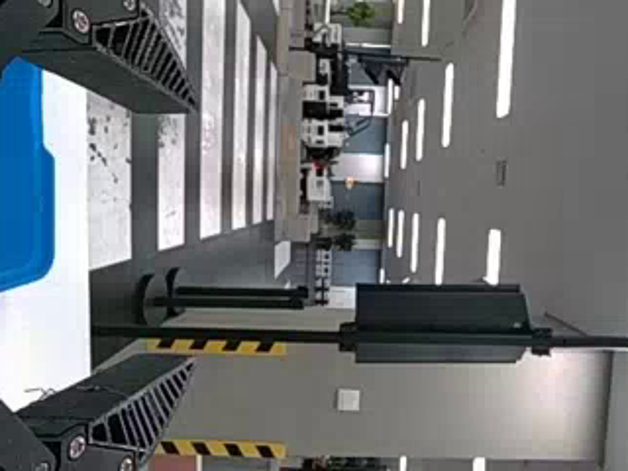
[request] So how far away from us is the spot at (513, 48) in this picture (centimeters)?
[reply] 408.0 cm
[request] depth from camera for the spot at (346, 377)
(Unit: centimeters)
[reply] 246.5 cm
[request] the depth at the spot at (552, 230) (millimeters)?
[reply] 3150 mm
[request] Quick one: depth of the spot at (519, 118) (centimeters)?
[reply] 387.1 cm
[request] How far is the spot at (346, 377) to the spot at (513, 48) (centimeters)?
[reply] 364.4 cm
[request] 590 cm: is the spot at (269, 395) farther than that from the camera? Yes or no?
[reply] no
